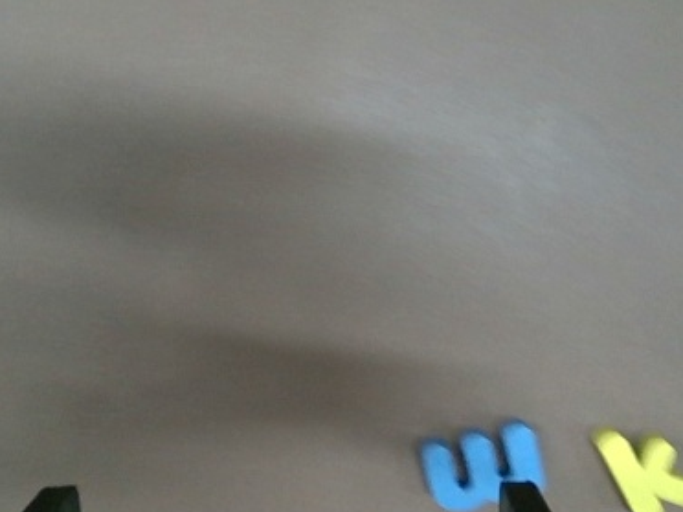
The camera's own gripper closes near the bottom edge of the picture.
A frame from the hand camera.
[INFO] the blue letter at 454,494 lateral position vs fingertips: Right 5 cm.
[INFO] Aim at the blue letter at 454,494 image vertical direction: Down.
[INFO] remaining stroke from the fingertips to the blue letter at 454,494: 6 cm.
